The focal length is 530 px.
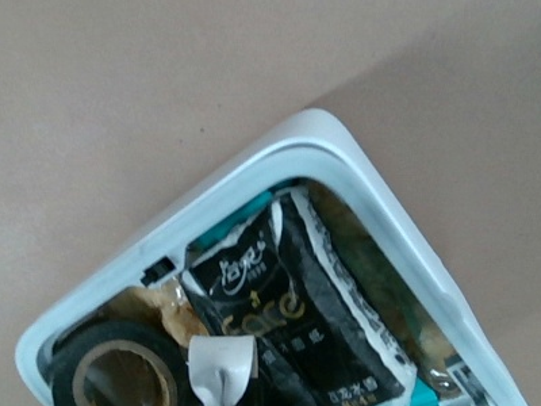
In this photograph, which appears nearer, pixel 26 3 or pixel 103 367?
pixel 103 367

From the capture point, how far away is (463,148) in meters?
0.267

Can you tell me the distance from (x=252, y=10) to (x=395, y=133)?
0.308 feet

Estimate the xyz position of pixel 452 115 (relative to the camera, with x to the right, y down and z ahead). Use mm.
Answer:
(90, -43, 262)

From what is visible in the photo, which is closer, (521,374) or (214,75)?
(214,75)

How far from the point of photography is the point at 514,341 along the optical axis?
0.297 meters

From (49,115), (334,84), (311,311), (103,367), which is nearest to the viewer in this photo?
(311,311)

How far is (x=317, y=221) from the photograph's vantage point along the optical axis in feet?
0.534

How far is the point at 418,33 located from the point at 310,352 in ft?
0.539

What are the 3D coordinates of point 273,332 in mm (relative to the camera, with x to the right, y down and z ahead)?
(1, 42, 171)

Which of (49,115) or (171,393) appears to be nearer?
(171,393)

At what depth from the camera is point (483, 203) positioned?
274mm

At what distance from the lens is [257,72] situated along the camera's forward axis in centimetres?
26.7

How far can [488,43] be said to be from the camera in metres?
0.251

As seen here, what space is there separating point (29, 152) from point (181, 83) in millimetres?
100

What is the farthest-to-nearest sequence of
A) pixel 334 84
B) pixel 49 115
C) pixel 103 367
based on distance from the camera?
pixel 49 115 > pixel 334 84 > pixel 103 367

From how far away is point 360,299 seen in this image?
16.8cm

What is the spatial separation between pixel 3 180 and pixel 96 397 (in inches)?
6.56

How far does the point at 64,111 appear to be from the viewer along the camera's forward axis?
28.5cm

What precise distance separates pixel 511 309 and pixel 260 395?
200 millimetres

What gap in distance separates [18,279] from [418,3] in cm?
27.8

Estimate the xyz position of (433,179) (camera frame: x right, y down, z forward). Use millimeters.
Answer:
(84, -12, 273)

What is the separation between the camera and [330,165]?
0.506ft
